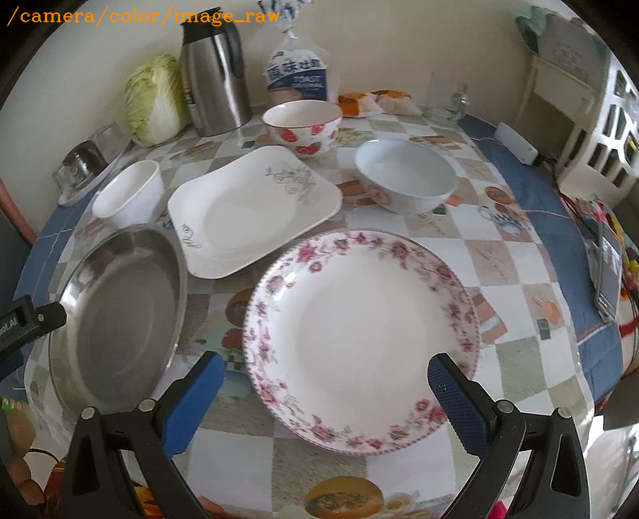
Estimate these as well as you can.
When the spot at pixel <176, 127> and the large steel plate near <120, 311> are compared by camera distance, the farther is the spot at pixel <176, 127>.
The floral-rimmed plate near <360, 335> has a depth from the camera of 8 inches.
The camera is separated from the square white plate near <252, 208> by 10 inches.
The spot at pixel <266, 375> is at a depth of 6 inches.
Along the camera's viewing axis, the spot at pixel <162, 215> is 11 inches out.
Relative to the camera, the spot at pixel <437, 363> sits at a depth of 4 inches.
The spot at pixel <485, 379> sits 7 inches from the camera.
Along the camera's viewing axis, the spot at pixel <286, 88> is 13 inches out.
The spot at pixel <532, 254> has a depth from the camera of 9 inches.
